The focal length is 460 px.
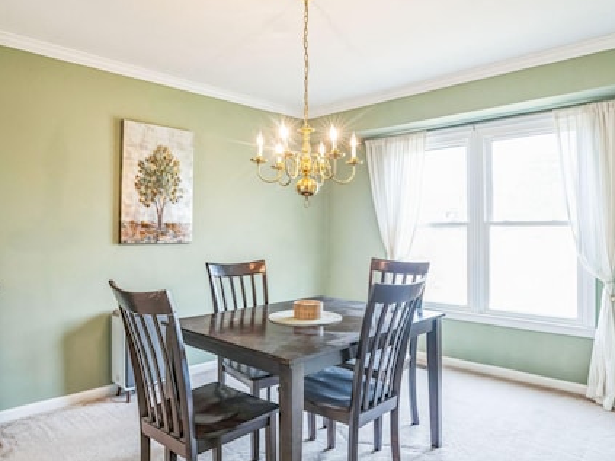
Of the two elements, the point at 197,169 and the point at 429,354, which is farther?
the point at 197,169

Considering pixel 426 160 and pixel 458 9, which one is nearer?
pixel 458 9

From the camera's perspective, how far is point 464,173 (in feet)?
14.1

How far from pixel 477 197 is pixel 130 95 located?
3115 millimetres

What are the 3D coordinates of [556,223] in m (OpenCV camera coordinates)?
(2.00, -0.06, 3.73)

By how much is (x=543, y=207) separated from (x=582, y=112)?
776mm

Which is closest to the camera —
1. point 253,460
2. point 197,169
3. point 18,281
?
point 253,460

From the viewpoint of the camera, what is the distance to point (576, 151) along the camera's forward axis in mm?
3553

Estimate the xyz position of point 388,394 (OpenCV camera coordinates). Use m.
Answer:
(0.41, 0.84, 2.35)

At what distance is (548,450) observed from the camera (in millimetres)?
2708

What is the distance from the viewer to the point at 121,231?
356cm

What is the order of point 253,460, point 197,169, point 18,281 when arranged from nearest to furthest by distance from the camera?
point 253,460
point 18,281
point 197,169

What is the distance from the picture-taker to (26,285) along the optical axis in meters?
3.10

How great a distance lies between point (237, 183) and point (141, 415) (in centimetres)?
267

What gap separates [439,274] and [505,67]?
1.91m

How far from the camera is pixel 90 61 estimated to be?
3.38m

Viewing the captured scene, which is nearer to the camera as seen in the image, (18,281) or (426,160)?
(18,281)

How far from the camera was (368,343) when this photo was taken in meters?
2.12

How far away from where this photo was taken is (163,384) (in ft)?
6.16

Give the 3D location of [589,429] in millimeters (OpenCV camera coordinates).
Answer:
(1800, 1274, 2978)

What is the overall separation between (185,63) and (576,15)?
2706 mm

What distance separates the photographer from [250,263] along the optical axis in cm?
334

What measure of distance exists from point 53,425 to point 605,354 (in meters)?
3.86
